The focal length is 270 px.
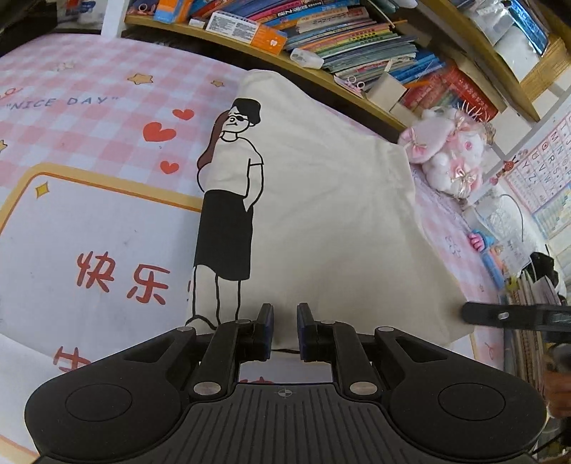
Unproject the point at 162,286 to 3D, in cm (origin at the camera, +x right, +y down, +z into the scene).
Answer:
(-7.5, 2.6, 14.9)

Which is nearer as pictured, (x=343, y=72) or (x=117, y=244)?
(x=117, y=244)

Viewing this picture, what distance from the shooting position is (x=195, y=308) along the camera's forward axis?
14.1 cm

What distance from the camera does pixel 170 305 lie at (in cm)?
14.5

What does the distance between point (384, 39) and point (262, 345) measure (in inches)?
22.71

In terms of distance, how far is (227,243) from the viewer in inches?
6.67

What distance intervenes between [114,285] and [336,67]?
53.5 centimetres

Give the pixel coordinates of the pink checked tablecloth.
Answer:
(89,117)

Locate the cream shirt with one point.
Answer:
[321, 213]

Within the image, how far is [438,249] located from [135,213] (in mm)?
370

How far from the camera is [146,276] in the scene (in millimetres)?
147

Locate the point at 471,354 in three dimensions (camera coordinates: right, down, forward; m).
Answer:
(0.236, 0.140, 0.255)

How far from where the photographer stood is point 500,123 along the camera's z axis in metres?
0.48

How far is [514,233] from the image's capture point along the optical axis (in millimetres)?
447

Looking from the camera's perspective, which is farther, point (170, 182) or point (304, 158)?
point (304, 158)

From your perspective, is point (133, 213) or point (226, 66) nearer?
point (133, 213)

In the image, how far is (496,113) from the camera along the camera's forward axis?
1.573ft

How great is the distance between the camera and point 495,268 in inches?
16.29

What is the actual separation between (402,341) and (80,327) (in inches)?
6.31
